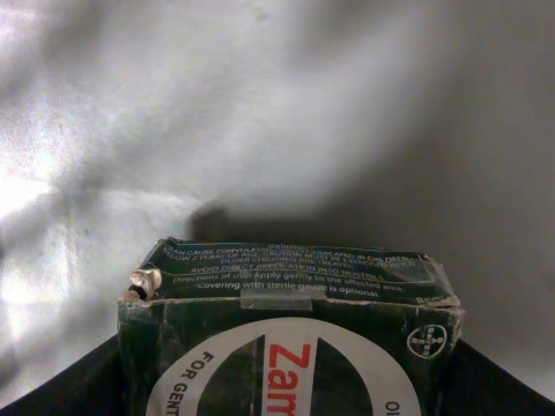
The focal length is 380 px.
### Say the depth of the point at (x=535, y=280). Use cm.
11.6 cm.

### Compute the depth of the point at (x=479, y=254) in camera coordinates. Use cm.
11.2 cm.

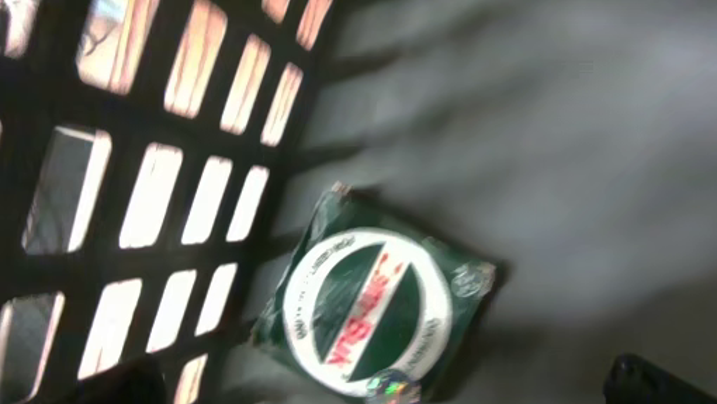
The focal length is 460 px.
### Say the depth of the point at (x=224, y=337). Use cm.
18.5 cm.

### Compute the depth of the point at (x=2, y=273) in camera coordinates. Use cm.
9.5 cm.

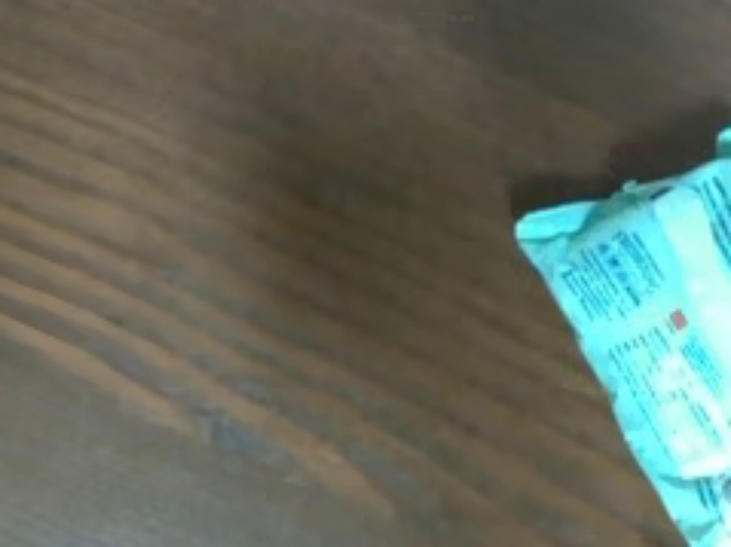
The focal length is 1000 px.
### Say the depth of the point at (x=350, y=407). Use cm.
29.5 cm.

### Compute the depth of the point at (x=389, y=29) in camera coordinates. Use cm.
32.3 cm.

